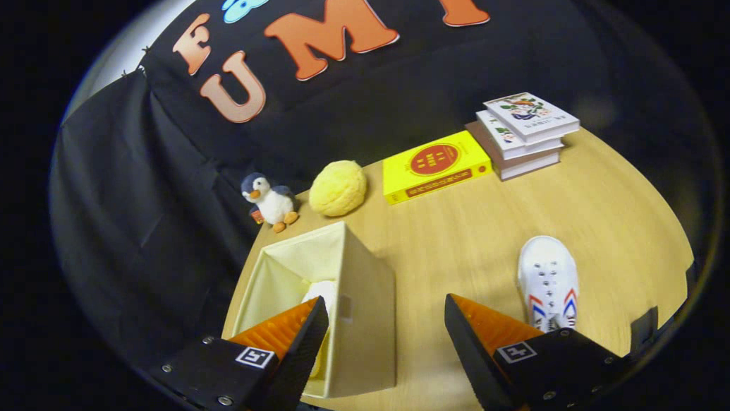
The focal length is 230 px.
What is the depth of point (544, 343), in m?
0.061
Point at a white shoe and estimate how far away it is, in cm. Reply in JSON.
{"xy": [546, 275], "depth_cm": 23.7}
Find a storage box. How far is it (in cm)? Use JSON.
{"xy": [320, 255], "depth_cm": 36.6}
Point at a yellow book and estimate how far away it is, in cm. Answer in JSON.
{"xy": [448, 160], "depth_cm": 53.1}
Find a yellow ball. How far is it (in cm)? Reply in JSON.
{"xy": [338, 185], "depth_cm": 55.5}
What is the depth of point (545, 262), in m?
0.252
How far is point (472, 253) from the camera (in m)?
0.367
